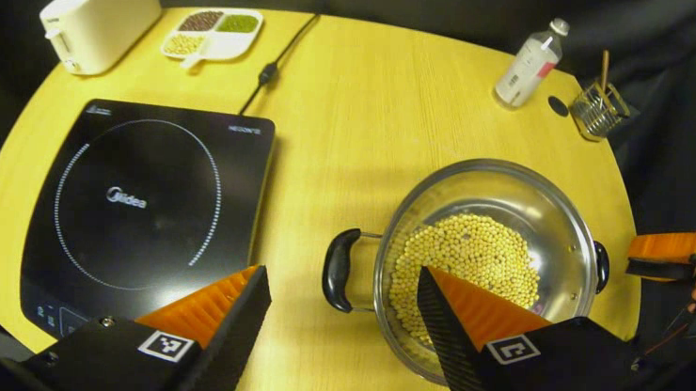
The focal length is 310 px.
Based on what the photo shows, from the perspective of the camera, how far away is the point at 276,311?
0.888 ft

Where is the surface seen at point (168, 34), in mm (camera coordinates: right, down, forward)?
(-323, -308, 388)

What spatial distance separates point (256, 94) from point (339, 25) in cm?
26.0

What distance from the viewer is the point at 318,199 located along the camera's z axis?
12.82 inches

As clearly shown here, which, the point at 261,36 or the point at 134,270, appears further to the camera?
the point at 261,36

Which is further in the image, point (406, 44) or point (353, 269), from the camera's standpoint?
point (406, 44)

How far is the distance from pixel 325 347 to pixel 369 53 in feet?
1.561

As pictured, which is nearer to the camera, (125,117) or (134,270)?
(134,270)

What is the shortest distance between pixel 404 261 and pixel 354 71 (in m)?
0.315

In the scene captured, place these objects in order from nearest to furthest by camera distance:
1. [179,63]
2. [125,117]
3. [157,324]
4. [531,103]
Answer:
1. [157,324]
2. [125,117]
3. [179,63]
4. [531,103]

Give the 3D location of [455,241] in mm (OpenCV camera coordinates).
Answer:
(122, 62, 326)

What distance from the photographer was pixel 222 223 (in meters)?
0.245

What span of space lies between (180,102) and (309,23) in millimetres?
290

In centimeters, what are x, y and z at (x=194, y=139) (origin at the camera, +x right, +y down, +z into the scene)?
(-15.4, -5.8, 26.7)

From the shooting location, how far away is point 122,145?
0.804 ft

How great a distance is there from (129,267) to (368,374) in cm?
25.1

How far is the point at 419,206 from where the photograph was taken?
11.32 inches

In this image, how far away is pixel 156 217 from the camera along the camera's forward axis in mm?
229

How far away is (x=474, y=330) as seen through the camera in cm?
9.6

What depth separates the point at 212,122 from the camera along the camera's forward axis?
27.9 centimetres

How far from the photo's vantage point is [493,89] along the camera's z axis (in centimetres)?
45.0

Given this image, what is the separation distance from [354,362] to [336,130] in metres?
0.306

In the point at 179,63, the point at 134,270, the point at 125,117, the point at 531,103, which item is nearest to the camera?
the point at 134,270
